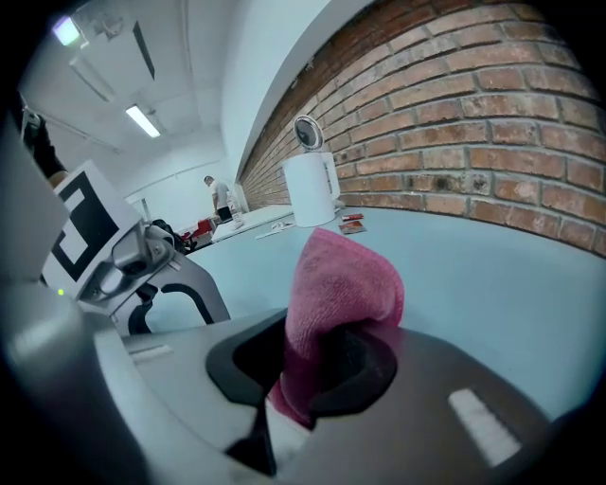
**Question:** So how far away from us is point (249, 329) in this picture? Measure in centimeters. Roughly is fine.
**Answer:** 7

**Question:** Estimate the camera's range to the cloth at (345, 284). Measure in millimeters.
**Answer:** 80

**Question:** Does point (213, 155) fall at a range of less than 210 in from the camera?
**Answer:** Yep.

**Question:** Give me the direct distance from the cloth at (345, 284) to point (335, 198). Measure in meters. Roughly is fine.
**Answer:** 0.46

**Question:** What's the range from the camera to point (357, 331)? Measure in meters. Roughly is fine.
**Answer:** 0.06

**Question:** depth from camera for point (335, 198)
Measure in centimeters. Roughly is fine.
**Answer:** 50

